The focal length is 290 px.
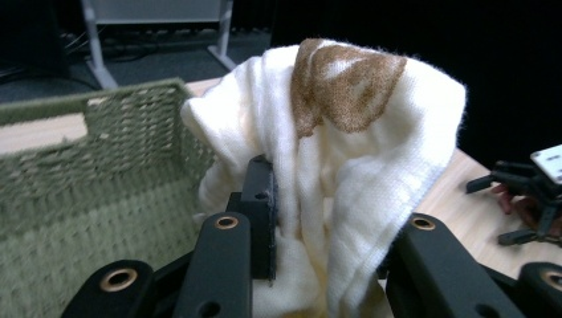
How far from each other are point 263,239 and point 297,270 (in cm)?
1.9

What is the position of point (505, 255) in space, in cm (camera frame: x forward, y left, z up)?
(40.6, -32.0, -13.7)

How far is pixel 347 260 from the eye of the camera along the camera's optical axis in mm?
70

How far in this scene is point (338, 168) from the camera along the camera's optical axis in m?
0.084

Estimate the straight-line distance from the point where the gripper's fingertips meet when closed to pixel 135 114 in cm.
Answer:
24.9

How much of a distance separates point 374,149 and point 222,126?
5.4 centimetres

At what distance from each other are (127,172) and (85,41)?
5.360ft

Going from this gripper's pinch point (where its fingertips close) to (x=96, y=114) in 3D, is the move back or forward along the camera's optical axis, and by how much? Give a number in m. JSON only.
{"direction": "forward", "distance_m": 0.156}

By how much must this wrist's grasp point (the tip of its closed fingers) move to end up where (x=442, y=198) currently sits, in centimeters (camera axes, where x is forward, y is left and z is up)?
(34.6, -24.9, -5.5)

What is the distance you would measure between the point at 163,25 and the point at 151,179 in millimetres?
2010

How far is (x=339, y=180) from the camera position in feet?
0.262

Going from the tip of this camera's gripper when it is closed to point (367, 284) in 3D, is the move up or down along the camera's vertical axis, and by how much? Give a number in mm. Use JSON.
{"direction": "down", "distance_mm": 23}

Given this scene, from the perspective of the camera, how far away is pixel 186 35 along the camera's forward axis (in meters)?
2.095

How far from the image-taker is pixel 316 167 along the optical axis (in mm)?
88

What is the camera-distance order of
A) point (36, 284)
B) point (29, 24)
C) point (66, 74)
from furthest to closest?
point (66, 74) → point (29, 24) → point (36, 284)

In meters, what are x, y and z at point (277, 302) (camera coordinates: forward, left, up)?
(0.089, 0.001, -0.045)

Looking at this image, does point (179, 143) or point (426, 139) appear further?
point (179, 143)

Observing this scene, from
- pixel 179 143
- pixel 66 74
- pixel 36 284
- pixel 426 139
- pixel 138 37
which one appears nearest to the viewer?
pixel 426 139

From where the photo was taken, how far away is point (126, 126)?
0.299 metres

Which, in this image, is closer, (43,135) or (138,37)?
(43,135)

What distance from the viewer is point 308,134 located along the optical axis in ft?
0.289

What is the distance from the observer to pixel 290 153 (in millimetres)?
90

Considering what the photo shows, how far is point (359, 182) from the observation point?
2.88 inches

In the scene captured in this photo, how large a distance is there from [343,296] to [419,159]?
0.038 meters

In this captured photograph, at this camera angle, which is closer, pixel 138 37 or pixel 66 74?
pixel 66 74

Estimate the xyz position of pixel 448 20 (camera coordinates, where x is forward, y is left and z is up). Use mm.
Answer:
(946, -555, 461)

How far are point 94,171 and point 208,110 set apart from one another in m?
0.274
